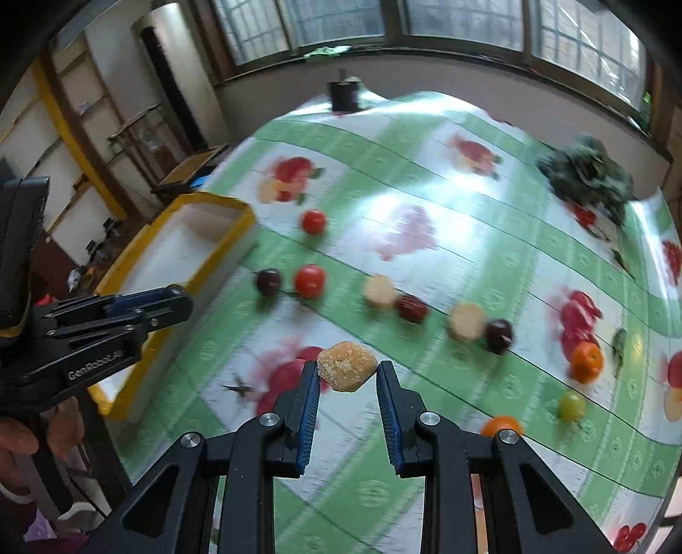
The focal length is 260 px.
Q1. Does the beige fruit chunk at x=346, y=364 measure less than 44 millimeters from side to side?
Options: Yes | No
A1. Yes

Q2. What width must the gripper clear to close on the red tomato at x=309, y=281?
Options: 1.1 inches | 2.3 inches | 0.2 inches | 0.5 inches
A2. 1.1 inches

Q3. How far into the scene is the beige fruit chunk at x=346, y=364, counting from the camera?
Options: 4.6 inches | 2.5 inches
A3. 4.6 inches

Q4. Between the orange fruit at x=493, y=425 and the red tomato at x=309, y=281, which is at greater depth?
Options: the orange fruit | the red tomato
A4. the red tomato

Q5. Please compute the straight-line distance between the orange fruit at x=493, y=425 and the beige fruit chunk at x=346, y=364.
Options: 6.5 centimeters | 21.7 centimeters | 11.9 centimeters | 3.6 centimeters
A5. 11.9 centimeters

